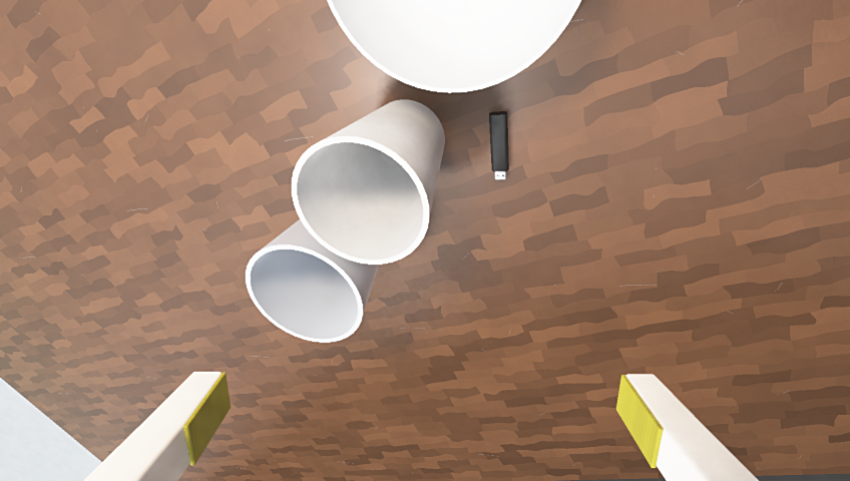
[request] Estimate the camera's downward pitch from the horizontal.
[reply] 54°
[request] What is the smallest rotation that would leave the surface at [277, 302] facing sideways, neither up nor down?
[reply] 7°
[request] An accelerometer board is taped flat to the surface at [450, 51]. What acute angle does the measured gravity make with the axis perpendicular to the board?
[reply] 51°
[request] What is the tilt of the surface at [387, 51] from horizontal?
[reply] 75°
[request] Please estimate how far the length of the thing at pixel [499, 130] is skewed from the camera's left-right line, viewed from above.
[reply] 83°
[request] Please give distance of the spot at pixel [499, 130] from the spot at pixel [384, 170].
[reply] 8.7 cm
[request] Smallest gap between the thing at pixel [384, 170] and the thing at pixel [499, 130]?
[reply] 3.2 cm
